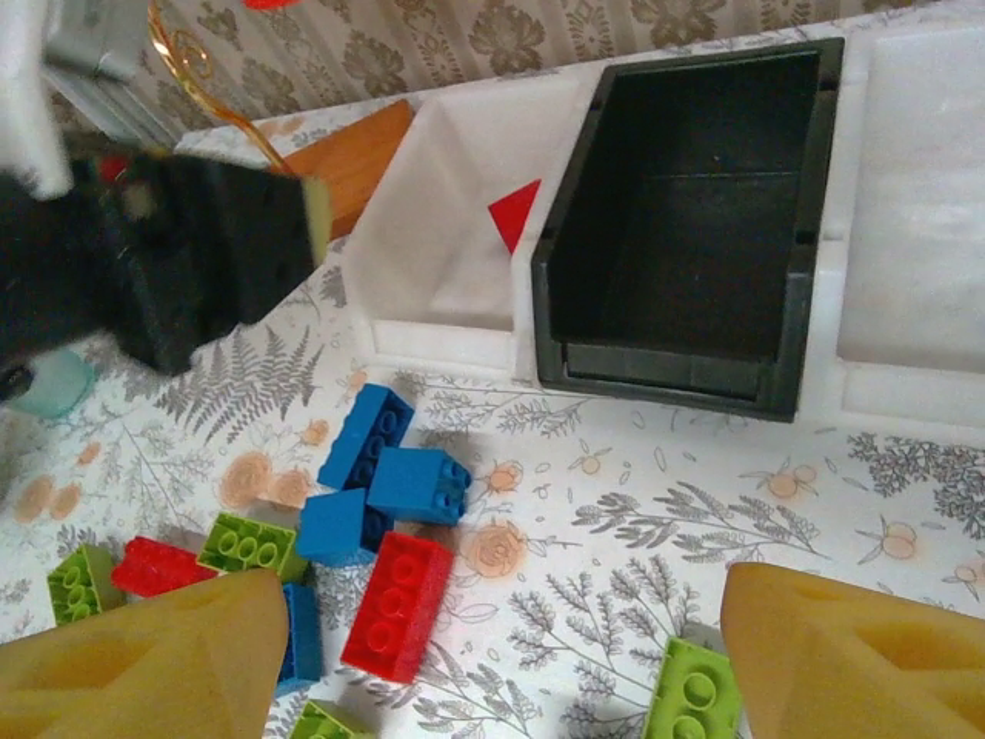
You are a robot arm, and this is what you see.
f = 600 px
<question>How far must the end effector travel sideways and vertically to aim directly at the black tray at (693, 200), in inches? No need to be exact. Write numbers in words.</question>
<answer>Five inches right; zero inches up.</answer>
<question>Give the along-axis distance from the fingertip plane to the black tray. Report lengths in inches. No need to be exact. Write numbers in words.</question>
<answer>Twelve inches.</answer>
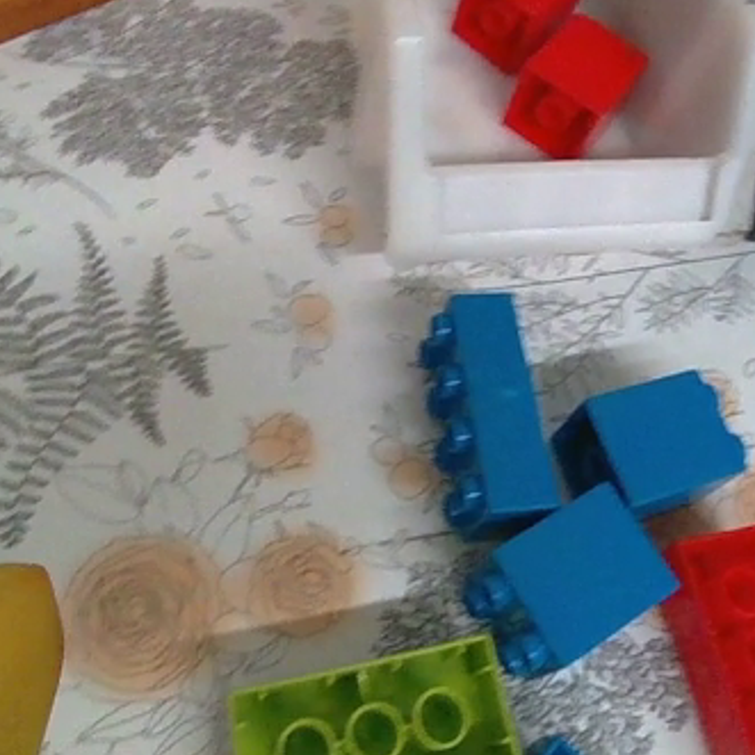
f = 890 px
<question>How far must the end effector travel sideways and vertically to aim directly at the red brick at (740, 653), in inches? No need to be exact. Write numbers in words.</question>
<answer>Three inches right; five inches down.</answer>
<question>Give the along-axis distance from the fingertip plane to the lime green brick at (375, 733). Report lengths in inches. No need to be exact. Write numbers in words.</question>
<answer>Three inches.</answer>
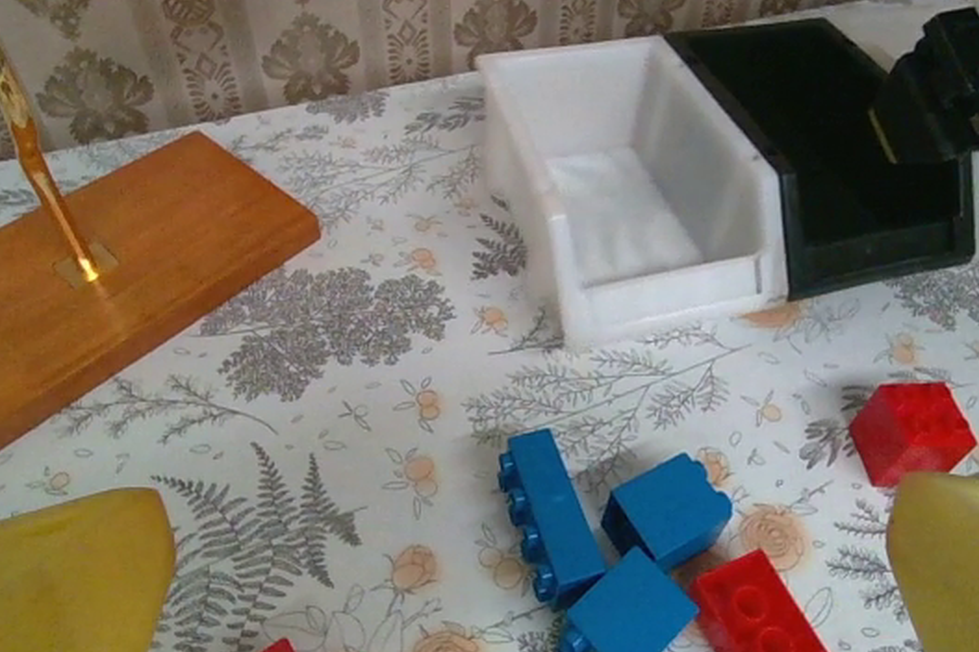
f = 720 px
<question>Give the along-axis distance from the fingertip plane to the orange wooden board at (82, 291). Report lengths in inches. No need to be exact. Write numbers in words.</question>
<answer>Ten inches.</answer>
